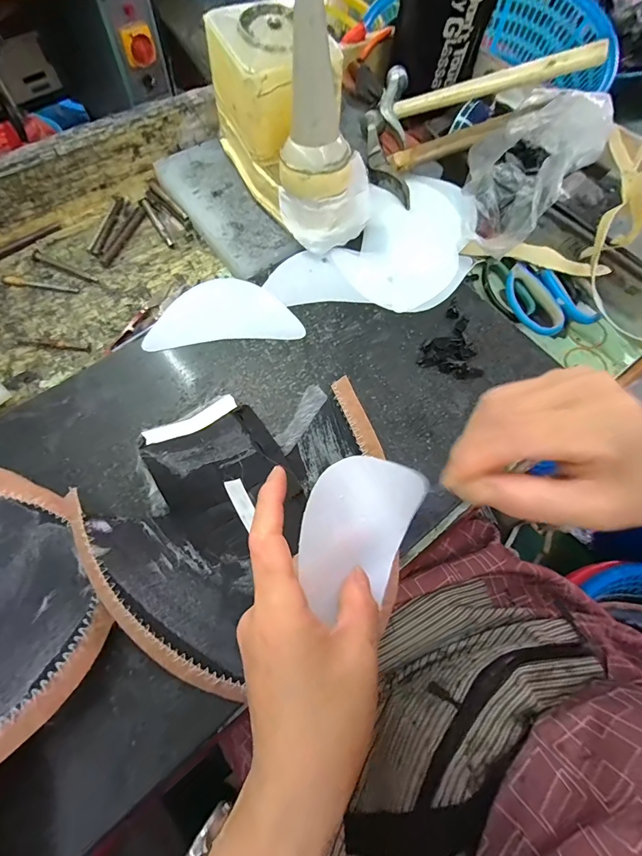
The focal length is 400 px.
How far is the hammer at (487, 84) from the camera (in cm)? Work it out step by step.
Edges: (391, 115), (607, 50)
Real size across the view ≈ 26.1 cm
Size in the image = √((607 − 391)² + (115 − 50)²) = 226 px
Depth = focal length × real size ÷ size in the image = 400 × 26.1 ÷ 226 = 46.2 cm
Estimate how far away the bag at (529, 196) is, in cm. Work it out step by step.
Edges: (608, 94), (476, 242)
Real size across the view ≈ 21.9 cm
Size in the image = √((608 − 476)² + (242 − 94)²) = 198 px
Depth = focal length × real size ÷ size in the image = 400 × 21.9 ÷ 198 = 44.2 cm
